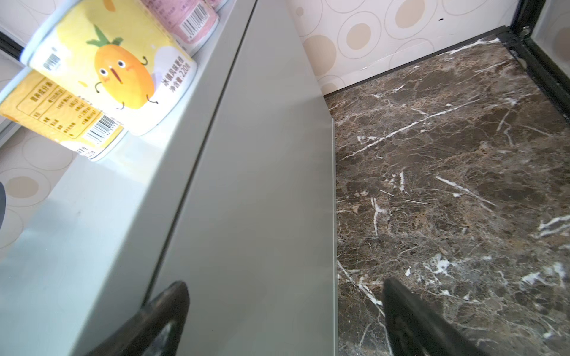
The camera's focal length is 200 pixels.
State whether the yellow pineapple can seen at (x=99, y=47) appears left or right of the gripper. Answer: It's left for the yellow pineapple can seen at (x=99, y=47).
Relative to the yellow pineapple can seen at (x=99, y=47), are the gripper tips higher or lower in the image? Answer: The gripper tips are lower in the image.
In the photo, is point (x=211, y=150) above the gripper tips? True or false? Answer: True.
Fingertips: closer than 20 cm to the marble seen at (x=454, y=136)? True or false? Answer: false
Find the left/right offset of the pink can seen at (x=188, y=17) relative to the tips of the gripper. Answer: Looks like 7.8 cm left.
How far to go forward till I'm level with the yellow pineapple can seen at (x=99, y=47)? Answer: Around 6.7 cm forward.
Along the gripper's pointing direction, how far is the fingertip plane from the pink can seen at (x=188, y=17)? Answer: About 14.6 cm along the axis.
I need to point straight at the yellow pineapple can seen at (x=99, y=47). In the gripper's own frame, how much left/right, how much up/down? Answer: In the tool frame, pointing the fingers straight at the yellow pineapple can seen at (x=99, y=47) calls for a shift of 10.0 cm left and 9.8 cm up.
